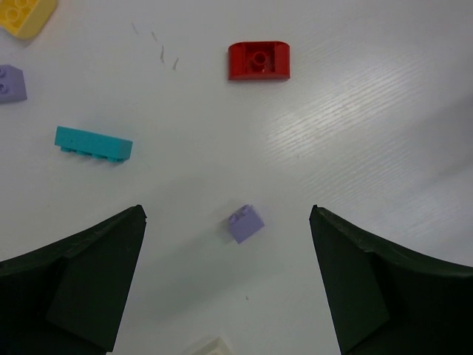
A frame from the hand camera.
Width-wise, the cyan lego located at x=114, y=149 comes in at 2 cm.
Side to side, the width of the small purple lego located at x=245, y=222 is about 3 cm.
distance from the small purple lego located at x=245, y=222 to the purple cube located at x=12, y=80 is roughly 28 cm
